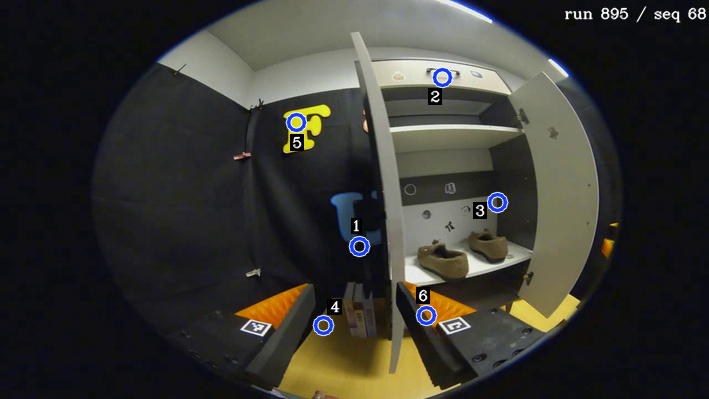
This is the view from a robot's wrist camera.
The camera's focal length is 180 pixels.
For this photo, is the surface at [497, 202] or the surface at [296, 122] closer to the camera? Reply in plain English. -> Looks like the surface at [497, 202].
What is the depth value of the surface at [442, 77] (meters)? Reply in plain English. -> About 0.376 metres from the camera.
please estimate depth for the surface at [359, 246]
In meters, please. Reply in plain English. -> 0.918 metres, roughly.
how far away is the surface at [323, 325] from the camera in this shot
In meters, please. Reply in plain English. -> About 0.656 metres.
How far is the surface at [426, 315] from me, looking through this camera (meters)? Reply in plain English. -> Around 0.078 metres.
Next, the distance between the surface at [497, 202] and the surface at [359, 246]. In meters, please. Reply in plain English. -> Best guess: 0.728 metres.
